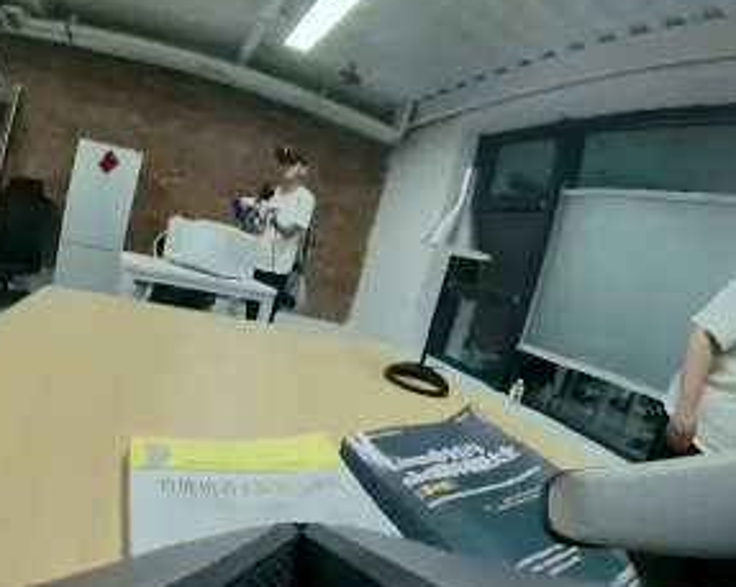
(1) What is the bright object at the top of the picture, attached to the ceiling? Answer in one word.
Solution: Light
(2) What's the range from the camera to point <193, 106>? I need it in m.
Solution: 3.33 m
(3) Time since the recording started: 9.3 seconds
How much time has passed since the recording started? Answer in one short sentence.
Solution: 9.3 seconds have passed since the recording started.
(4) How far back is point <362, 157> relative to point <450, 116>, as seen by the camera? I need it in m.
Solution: 0.65 m
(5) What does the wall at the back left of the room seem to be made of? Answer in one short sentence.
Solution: It seems to be made of brick.
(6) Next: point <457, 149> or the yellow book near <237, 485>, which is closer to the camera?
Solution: the yellow book near <237, 485>
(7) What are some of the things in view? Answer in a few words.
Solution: Table, books, lamp, people, whiteboard, white cabinet
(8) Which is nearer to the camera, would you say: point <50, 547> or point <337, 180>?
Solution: point <50, 547>
